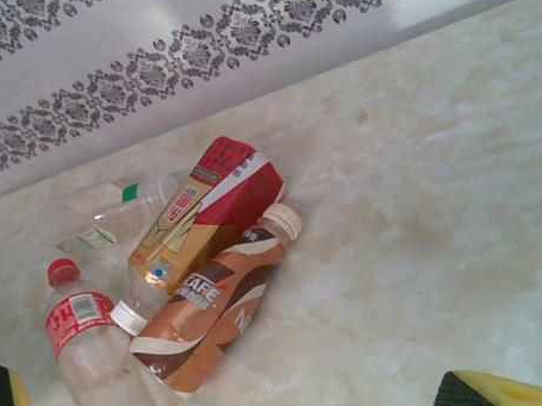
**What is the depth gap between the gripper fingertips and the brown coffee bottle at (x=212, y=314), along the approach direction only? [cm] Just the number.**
19.7

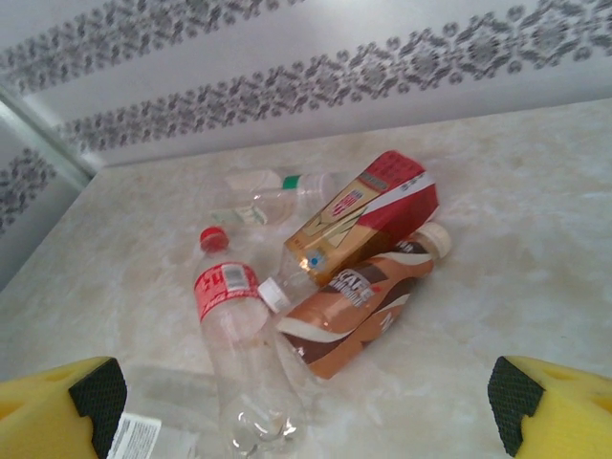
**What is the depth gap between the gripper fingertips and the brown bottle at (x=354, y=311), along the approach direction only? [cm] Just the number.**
15.6

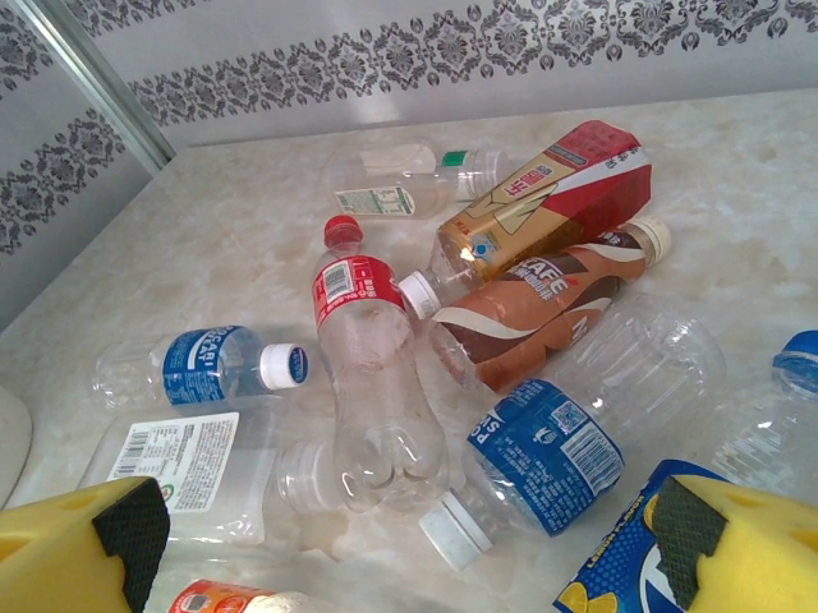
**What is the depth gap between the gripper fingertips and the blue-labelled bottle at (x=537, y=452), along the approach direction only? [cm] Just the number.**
10.0

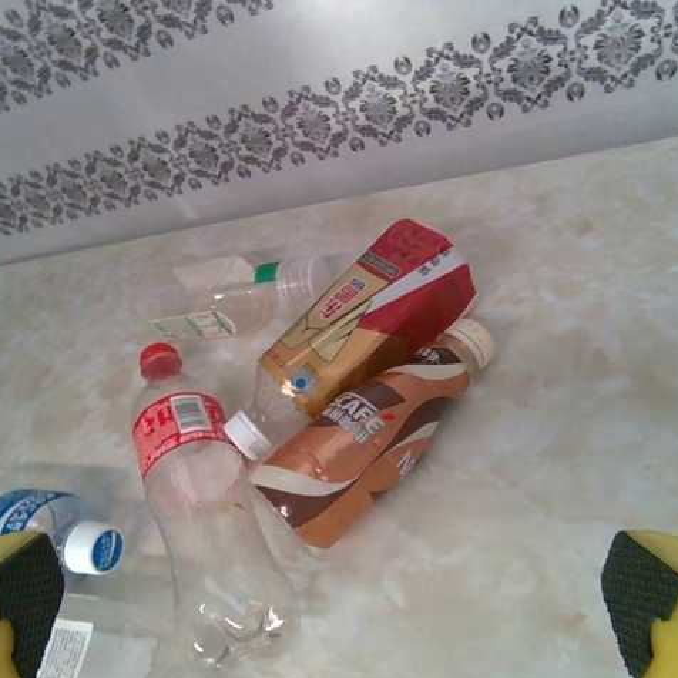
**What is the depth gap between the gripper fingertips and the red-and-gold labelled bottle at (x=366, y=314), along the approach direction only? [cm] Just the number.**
24.2

